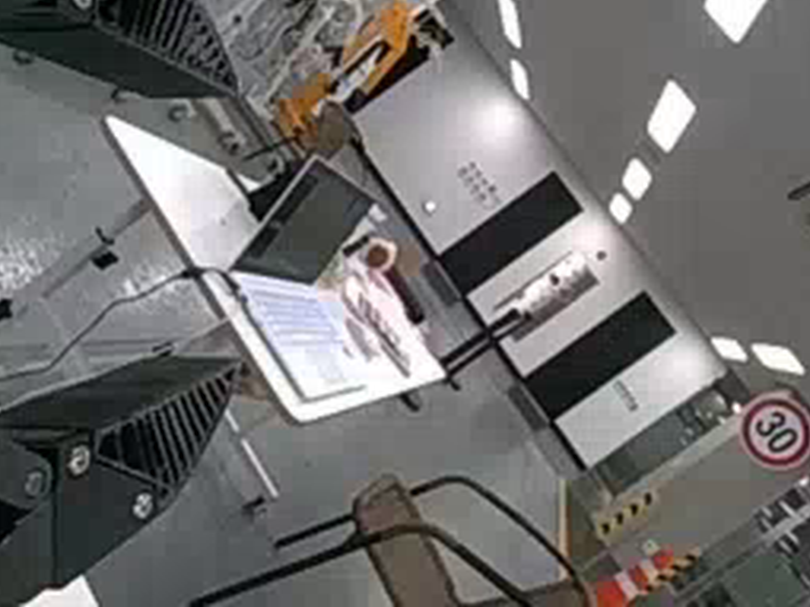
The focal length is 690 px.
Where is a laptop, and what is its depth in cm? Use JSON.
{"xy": [297, 313], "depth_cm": 124.4}
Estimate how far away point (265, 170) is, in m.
4.845
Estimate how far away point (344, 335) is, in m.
1.454
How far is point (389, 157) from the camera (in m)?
8.495
